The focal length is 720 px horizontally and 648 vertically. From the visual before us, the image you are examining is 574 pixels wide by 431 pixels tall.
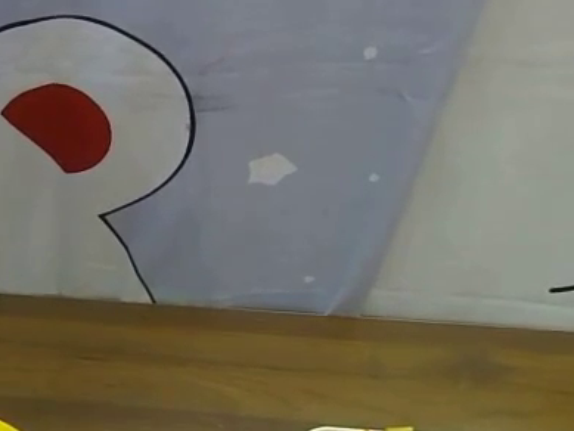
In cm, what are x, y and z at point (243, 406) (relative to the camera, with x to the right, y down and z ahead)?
(-3.7, 20.3, 70.5)

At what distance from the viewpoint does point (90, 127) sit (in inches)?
26.33

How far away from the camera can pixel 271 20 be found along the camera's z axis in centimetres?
64.6

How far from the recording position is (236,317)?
83.6cm

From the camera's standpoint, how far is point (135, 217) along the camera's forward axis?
744 mm

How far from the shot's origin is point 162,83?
25.60 inches

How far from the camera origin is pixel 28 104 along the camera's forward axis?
0.652 m

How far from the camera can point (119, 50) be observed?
2.067 feet

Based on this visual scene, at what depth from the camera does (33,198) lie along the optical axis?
2.341 feet

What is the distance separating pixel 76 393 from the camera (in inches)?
26.84
